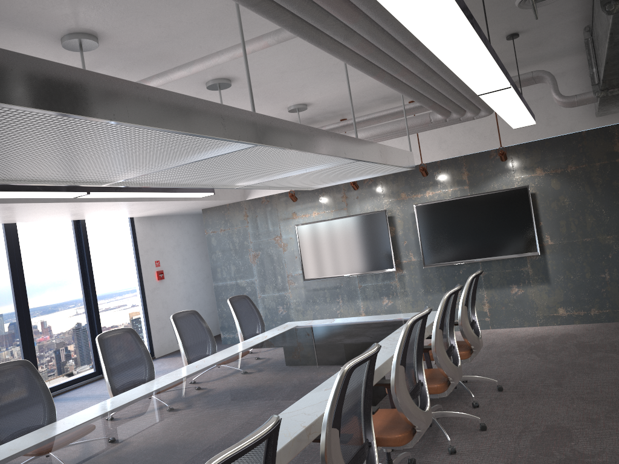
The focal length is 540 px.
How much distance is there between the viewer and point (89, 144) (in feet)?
8.53

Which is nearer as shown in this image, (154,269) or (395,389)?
(395,389)

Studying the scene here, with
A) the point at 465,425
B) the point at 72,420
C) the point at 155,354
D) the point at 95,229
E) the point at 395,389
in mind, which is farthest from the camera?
the point at 155,354

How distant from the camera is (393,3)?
1.83 metres

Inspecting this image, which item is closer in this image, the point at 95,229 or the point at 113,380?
the point at 113,380

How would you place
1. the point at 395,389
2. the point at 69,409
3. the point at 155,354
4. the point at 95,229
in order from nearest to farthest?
the point at 395,389
the point at 69,409
the point at 95,229
the point at 155,354

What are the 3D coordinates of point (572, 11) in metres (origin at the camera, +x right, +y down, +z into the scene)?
(2.37, -1.98, 4.83)

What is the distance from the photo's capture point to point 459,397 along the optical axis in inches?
198

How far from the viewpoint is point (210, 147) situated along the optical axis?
312cm

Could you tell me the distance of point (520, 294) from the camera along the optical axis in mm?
7510

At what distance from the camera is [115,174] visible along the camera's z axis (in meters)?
3.53

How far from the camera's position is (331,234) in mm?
8641

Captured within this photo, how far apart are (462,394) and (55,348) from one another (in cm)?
597

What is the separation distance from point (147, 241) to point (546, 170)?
675cm

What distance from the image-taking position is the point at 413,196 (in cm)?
812

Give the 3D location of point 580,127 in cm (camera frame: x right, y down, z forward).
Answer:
(356, -138, 704)

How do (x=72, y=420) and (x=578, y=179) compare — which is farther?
(x=578, y=179)

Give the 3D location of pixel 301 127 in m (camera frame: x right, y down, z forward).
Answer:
(-0.06, -0.72, 3.68)

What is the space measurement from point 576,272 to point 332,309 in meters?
3.69

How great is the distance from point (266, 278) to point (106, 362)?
500 centimetres

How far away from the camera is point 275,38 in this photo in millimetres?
3797

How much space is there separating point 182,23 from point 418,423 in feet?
10.2

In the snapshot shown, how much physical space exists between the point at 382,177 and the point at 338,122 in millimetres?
1486
